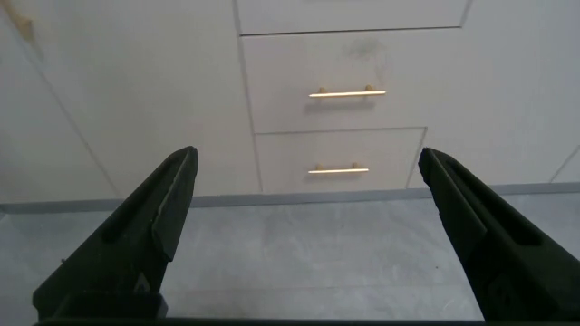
Operator: So how far is pixel (348, 213) from pixel (304, 141)?
A. 3.8 centimeters
B. 15.3 centimeters
C. 30.5 centimeters
D. 7.6 centimeters
Robot: C
Operator: Give an estimate of the distance between pixel (201, 81) and pixel (193, 227).
A. 46.4 centimeters
B. 86.5 centimeters
Robot: A
Operator: Is pixel (304, 141) less than 30 centimeters from the camera?
A. Yes
B. No
Robot: B
Operator: how far is it pixel (204, 303) to pixel (426, 14)
A. 76.0 centimeters
B. 36.9 centimeters
Robot: A
